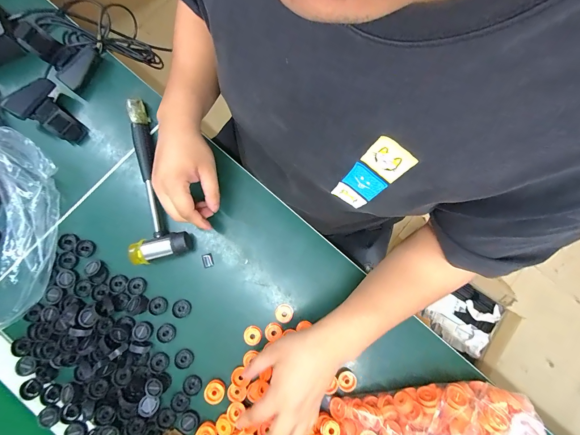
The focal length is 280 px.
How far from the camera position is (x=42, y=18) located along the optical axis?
0.429 metres

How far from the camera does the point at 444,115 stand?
0.181 m

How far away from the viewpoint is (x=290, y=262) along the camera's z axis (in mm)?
429

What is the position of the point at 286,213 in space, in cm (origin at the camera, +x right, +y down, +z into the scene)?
(-0.6, -0.7, 44.3)

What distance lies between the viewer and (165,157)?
331mm

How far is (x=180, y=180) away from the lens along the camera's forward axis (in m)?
0.328

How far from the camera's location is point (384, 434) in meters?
0.351

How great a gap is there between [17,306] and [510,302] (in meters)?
1.322

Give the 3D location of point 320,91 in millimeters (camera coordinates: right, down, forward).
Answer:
(25, -104, 229)

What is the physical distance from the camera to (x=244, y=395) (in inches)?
15.14

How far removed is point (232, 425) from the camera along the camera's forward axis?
1.223 feet

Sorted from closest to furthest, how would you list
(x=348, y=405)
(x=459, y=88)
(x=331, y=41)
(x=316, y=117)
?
(x=459, y=88) < (x=331, y=41) < (x=316, y=117) < (x=348, y=405)

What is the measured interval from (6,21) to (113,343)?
1.650 feet

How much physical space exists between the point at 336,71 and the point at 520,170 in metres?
0.145

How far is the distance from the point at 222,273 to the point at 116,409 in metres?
0.218

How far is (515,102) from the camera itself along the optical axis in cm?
15.8

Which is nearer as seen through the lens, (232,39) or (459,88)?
(459,88)

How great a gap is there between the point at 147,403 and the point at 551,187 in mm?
492

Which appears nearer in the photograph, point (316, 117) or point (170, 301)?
point (316, 117)

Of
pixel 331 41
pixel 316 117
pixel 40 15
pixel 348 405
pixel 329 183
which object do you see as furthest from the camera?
pixel 40 15

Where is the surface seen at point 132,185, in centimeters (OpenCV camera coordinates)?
(-24.6, -5.0, 43.8)

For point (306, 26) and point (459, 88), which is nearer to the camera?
point (459, 88)

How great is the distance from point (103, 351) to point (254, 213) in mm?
276
